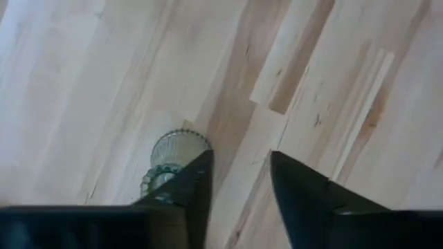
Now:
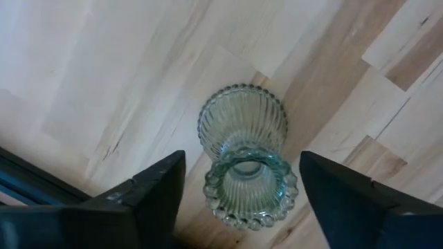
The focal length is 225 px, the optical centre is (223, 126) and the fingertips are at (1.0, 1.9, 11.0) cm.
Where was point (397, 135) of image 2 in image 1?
[289, 146]
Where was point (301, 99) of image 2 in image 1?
[218, 133]
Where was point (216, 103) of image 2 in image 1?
[160, 145]
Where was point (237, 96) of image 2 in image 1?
[173, 138]
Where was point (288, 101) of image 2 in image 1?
[209, 136]
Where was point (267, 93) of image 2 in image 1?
[194, 133]
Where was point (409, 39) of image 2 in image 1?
[275, 83]
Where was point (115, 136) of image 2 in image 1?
[92, 184]
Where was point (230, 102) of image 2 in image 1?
[169, 143]
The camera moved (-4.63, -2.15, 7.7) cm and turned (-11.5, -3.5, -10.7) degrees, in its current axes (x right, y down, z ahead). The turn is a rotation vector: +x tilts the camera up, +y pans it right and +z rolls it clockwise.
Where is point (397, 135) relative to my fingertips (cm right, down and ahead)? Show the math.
Same point in image 1: (289, 146)
Lens distortion: small
With the camera's turn undone = (289, 146) rotated by (11.5, 3.5, 10.7) degrees = (303, 114)
Disparity in x = 303 − 397 = -94 px
Pixels from centre = 303 − 223 = 80 px
Depth = (focal length × move right − pixels from centre × move ahead) / disparity = (225 × (-4.63) − 80 × 7.7) / (-94) = (-1041.75 − 616) / (-94) = -1657.75 / (-94) = 17.6 cm
Right of the camera ≈ 13.8 cm
Down from the camera ≈ 0.7 cm
From the fingertips = (right, down, depth) − fingertips = (13.8, 0.7, 17.6) − (1.0, 1.9, 11.0) = (12.8, -1.2, 6.6) cm
Between the fingers? no
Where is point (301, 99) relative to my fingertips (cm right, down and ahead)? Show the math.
Same point in image 1: (218, 133)
Lens distortion: small
With the camera's turn undone = (218, 133) rotated by (11.5, 3.5, 10.7) degrees = (235, 88)
Disparity in x = 235 − 301 = -66 px
Pixels from centre = 235 − 223 = 12 px
Depth = (focal length × move right − pixels from centre × move ahead) / disparity = (225 × (-4.63) − 12 × 7.7) / (-66) = (-1041.75 − 92.4) / (-66) = -1134.15 / (-66) = 17.2 cm
Right of the camera = (x − centre x) × depth / focal length = (301 − 223) × 17.2 / 225 = 6.0 cm
Down from the camera = (y − centre y) × depth / focal length = (99 − 126) × 17.2 / 225 = -2.1 cm
From the fingertips = (right, down, depth) − fingertips = (6.0, -2.1, 17.2) − (1.0, 1.9, 11.0) = (5.0, -4.0, 6.2) cm
Between the fingers? no
